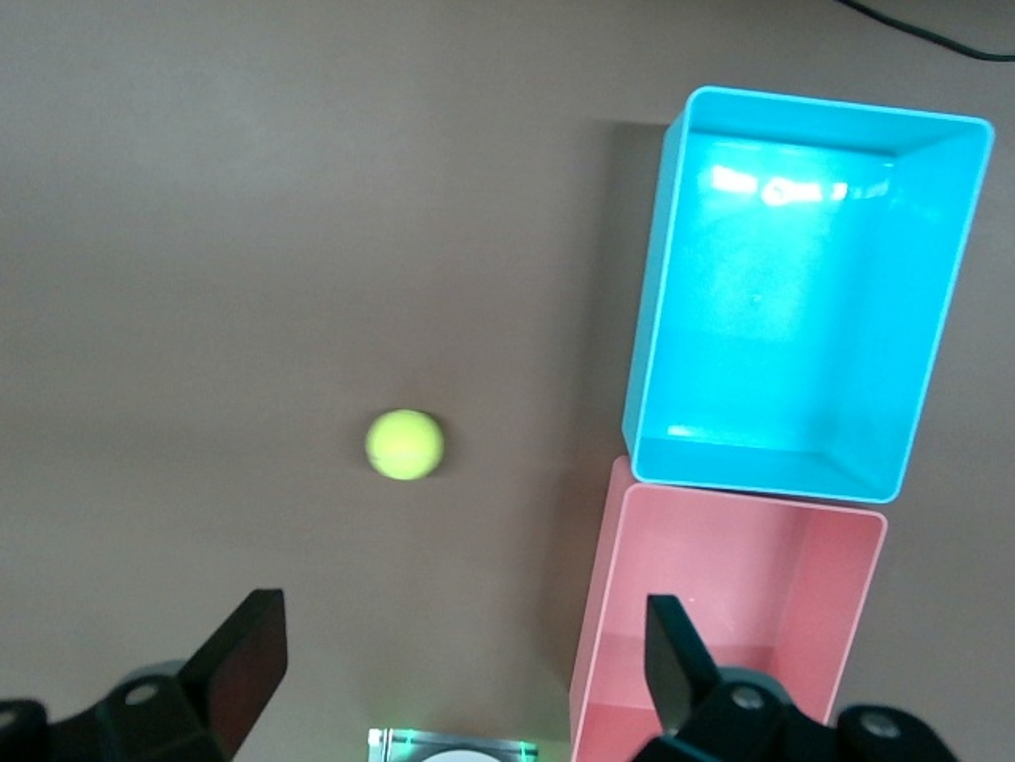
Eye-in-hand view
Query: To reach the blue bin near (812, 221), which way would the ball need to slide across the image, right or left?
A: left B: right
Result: B
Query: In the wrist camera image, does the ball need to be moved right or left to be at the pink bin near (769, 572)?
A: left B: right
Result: B
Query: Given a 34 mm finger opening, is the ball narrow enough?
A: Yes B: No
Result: B
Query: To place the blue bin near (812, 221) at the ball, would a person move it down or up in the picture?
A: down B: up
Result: A
